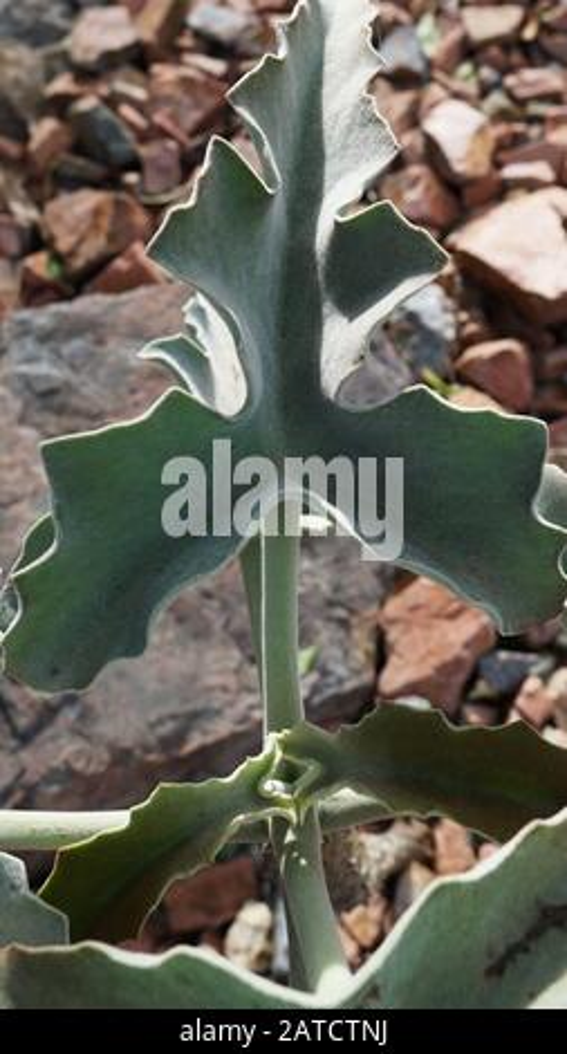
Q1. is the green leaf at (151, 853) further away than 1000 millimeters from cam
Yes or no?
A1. no

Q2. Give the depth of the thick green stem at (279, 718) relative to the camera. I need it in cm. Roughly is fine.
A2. Around 69 centimeters.

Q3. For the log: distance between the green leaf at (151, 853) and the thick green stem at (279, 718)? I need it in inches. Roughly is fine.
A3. ~2 inches

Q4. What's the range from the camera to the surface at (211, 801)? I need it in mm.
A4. The camera is 669 millimeters from the surface at (211, 801).

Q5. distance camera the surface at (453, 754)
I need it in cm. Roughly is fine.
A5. Roughly 68 centimeters.

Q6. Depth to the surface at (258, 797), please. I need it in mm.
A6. Approximately 672 millimeters.

